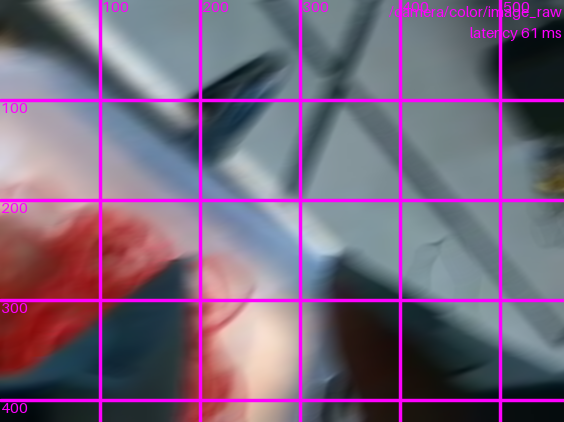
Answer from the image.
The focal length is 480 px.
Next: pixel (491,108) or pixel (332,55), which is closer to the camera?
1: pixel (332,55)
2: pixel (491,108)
1
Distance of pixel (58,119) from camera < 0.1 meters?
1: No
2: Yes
1
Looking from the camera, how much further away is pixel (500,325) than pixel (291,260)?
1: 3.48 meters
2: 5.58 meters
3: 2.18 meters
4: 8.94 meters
3
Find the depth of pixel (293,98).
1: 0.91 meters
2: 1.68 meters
2
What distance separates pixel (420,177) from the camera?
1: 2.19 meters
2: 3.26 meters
1
